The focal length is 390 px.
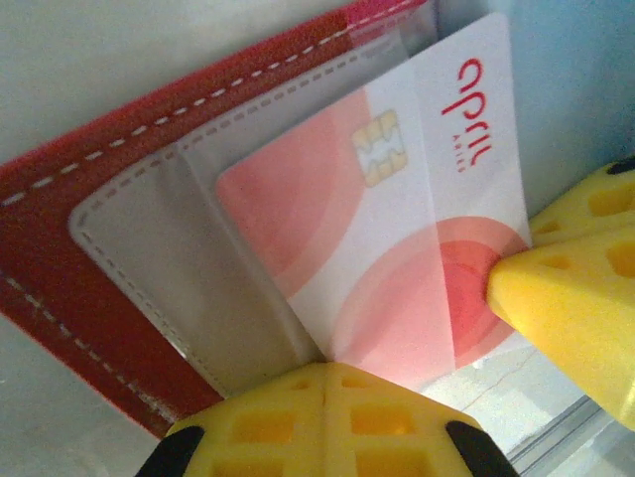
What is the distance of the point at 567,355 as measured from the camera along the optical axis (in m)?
0.084

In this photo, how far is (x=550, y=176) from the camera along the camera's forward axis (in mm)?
102

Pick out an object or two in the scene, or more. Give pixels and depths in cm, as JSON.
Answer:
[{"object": "card holder", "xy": [89, 248], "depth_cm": 5.6}]

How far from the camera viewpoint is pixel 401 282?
0.278 ft

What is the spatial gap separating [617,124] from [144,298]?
126 mm

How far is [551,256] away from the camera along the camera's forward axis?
8.6 cm

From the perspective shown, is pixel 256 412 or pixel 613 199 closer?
pixel 256 412

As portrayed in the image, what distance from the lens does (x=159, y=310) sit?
6.6cm

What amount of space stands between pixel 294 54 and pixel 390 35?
1.7 centimetres

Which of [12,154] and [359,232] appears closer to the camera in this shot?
[12,154]

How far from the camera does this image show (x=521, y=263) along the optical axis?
0.290 feet

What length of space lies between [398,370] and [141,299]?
0.214 ft

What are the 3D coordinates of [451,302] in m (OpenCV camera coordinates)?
(0.033, 0.016, 0.096)

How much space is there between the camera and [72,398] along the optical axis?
0.215 ft

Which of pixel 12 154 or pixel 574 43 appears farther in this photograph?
pixel 574 43

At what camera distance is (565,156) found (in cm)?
10.1

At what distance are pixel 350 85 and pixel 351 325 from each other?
49mm

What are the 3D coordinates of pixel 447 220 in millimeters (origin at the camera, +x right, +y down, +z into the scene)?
(27, -4, 82)
